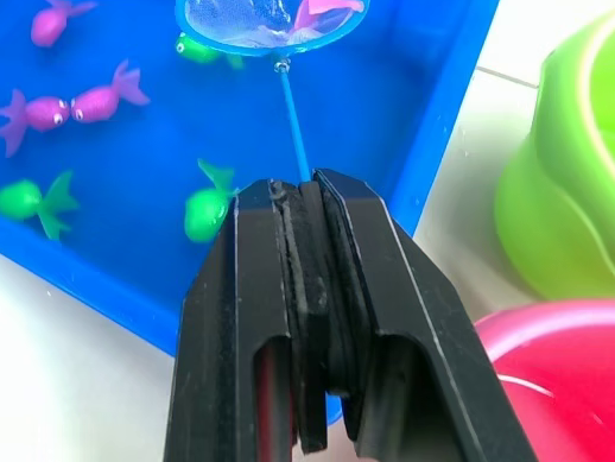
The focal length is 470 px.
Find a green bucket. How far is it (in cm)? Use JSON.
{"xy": [564, 189], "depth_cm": 14.7}
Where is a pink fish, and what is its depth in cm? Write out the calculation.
Pixel: (97, 105)
Opposite edges: (71, 107), (139, 81)
Size in the image = sqrt((139 - 71)^2 + (107 - 81)^2) = 73 px
True size ≈ 3.7 cm
Depth = focal length * true size / size in the image = 470 * 3.7 / 73 = 23.8 cm
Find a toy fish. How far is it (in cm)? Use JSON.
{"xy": [46, 112], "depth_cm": 23.2}
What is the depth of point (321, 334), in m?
0.061
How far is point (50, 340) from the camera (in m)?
0.218
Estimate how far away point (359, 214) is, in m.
0.069
